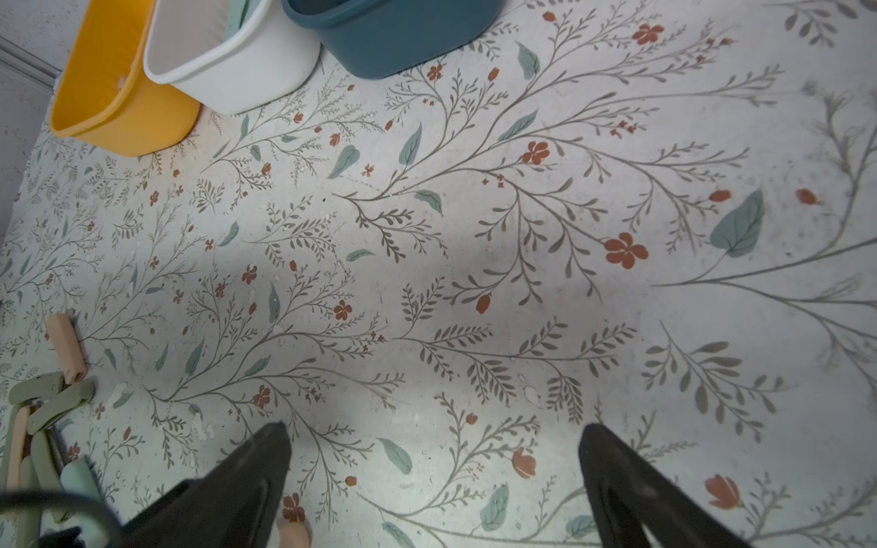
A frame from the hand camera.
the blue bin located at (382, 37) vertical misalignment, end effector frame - Up 12.7 centimetres
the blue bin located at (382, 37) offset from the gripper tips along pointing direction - 19.6 centimetres
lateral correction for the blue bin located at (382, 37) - Left
